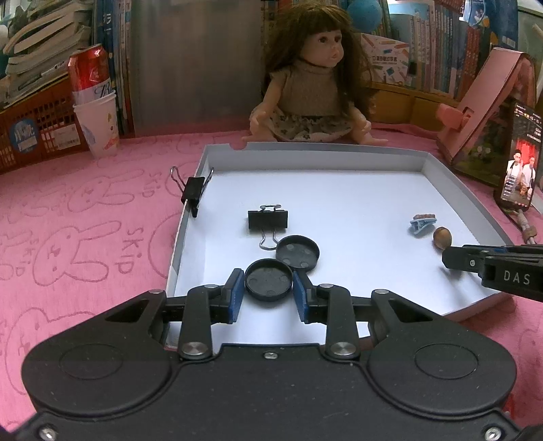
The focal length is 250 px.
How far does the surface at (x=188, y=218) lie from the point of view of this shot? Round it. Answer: 20 cm.
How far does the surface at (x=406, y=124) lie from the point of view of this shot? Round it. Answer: 46 cm.
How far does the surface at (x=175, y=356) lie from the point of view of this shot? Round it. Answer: 6 cm.
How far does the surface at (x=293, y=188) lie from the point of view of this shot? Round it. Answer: 27 cm.
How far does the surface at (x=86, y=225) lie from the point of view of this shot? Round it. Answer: 22 cm.
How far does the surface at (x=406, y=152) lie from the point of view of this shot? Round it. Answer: 31 cm.
